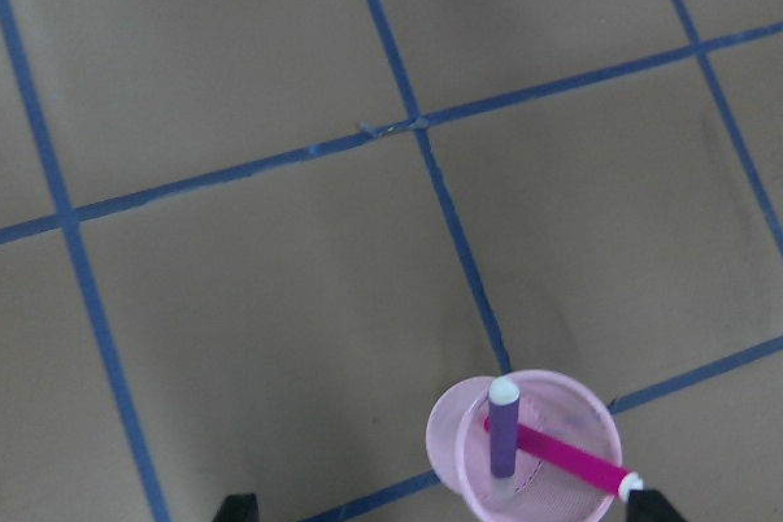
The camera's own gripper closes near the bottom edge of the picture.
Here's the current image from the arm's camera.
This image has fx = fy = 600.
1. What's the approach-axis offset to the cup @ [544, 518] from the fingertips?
about 0.163 meters
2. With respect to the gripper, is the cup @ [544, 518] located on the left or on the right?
right
